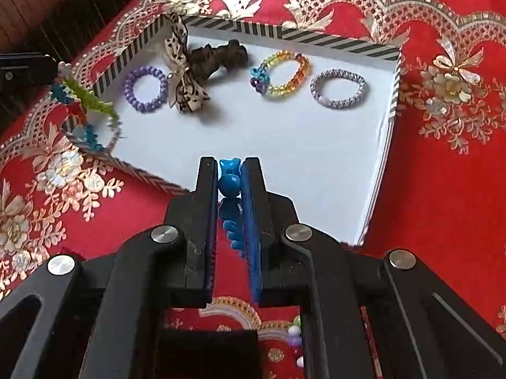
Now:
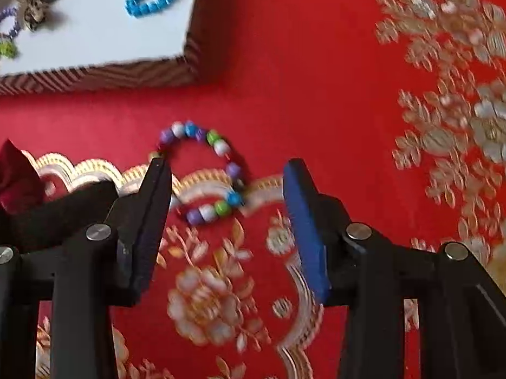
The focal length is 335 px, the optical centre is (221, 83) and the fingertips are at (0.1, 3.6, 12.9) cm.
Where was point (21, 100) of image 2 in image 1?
[159, 195]
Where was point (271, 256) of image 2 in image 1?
out of view
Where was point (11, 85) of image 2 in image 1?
[155, 181]
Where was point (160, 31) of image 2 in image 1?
[334, 184]
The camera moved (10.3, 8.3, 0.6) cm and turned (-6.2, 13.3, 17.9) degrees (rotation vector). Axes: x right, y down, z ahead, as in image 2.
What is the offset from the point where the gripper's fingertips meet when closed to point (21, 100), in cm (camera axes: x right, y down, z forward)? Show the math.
Same point in image 1: (159, 195)
Lens distortion: too large to triangulate
Depth by eye ≈ 29.9 cm
Right of the camera ≈ -20.5 cm
Down from the camera ≈ 1.7 cm
From the fingertips = (right, down, depth) − fingertips = (-20.5, 1.7, 29.9) − (0.1, 3.6, 12.9) = (-20.6, -1.9, 17.0) cm
If I closed now, would that point be between the fingertips? no
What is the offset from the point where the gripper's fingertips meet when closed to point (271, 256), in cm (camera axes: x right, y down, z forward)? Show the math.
Same point in image 1: out of view, so can't triangulate
Depth by eye ≈ 17.9 cm
Right of the camera ≈ 2.9 cm
Down from the camera ≈ 10.3 cm
From the fingertips = (right, down, depth) − fingertips = (2.9, 10.3, 17.9) − (0.1, 3.6, 12.9) = (2.8, 6.7, 5.0) cm
If I closed now, would that point be between the fingertips? no
